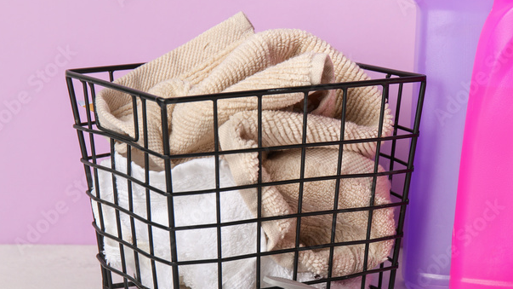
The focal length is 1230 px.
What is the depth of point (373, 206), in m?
0.728
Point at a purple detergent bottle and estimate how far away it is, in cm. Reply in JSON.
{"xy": [454, 39], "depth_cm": 76.6}
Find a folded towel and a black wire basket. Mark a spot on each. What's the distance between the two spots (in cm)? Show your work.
Folded towel: at (279, 129), depth ≈ 70.1 cm
Black wire basket: at (160, 222), depth ≈ 70.2 cm
Offset across the image ≈ 8.7 cm
Depth offset = 70.2 - 70.1 = 0.1 cm
Straight-line distance = √(offset across the image² + depth offset²) = √(8.7² + 0.1²) = 8.7 cm
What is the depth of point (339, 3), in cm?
87.5
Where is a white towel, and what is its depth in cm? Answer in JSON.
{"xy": [192, 240], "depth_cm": 69.1}
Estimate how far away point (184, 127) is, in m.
0.689
